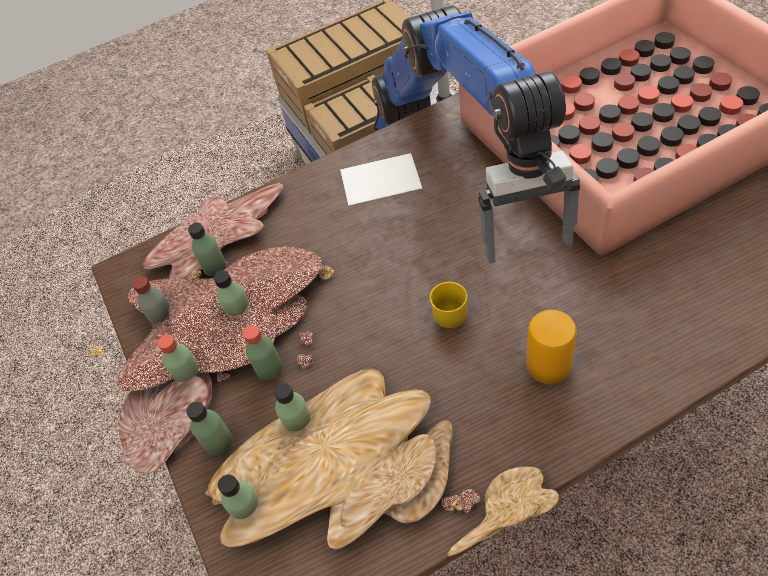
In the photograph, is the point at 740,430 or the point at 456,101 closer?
the point at 456,101

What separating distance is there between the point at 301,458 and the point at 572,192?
0.628m

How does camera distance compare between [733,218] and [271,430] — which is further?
[733,218]

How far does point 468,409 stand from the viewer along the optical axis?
1267mm

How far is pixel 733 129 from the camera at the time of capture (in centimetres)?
138.8

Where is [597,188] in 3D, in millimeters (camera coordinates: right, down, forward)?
(398, -185, 1337)

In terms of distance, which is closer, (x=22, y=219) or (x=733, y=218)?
(x=733, y=218)

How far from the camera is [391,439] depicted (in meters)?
1.197

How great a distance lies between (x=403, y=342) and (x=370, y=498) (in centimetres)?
32.3

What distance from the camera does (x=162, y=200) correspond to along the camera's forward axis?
9.177 ft

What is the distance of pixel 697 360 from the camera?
1266 mm

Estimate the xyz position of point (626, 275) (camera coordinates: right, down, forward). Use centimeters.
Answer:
(47.1, -2.4, 139.4)

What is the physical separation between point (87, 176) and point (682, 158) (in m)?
2.393

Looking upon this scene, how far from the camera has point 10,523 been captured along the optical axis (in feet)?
6.775

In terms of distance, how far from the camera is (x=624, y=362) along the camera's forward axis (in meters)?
1.282

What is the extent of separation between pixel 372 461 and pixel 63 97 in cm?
281.6

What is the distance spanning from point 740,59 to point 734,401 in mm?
926

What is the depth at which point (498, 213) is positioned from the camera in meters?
1.532

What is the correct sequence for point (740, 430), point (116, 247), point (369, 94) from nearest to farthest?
point (740, 430) → point (369, 94) → point (116, 247)

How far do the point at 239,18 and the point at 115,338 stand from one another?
1.851 meters

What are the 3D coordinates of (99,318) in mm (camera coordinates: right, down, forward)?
(-983, 105, 2481)

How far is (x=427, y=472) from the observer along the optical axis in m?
1.166

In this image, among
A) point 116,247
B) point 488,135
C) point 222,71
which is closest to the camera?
point 488,135
